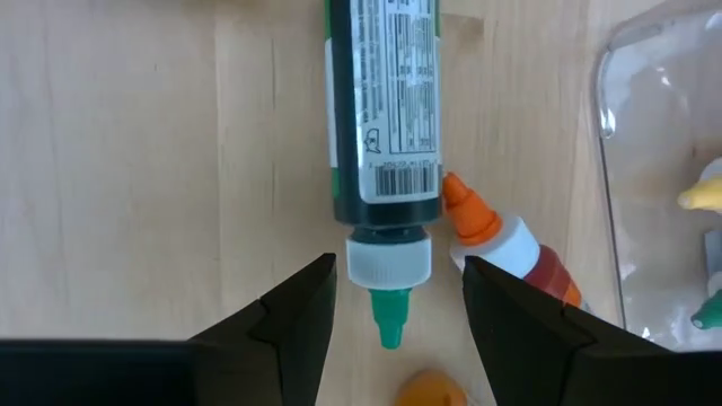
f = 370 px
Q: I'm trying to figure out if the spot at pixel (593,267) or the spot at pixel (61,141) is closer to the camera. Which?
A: The spot at pixel (61,141).
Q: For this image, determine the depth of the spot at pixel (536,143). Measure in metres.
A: 0.151m.
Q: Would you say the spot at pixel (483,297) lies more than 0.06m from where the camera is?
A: Yep.
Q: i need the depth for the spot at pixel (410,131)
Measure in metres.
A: 0.101m.
